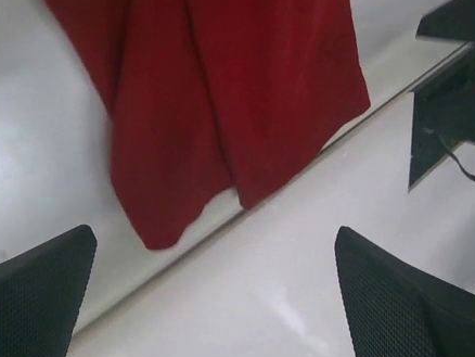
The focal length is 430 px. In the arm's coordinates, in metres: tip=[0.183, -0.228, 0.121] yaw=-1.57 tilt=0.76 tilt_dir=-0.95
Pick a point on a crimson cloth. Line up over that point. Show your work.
Crimson cloth: pixel (208, 28)
Where the gripper would land: (92, 139)
Gap right in the image ≈ 0.067 m
Gap up in the image ≈ 0.052 m
Image right, in the arm's axes = (cos(yaw), sin(yaw)) = (cos(-1.57), sin(-1.57)) = (0.001, -1.000)
Image up, in the arm's axes = (-sin(yaw), cos(yaw)) = (1.000, 0.001)
Move = gap right · image right + gap up · image up = 0.067 · (0.001, -1.000) + 0.052 · (1.000, 0.001) = (0.052, -0.067) m
Target = tip + move = (0.183, -0.228) + (0.052, -0.067) = (0.235, -0.295) m
Length of the move = √(0.052² + (-0.067)²) = 0.085 m
Already lined up (within 0.02 m)? 0.085 ≥ 0.02, so no
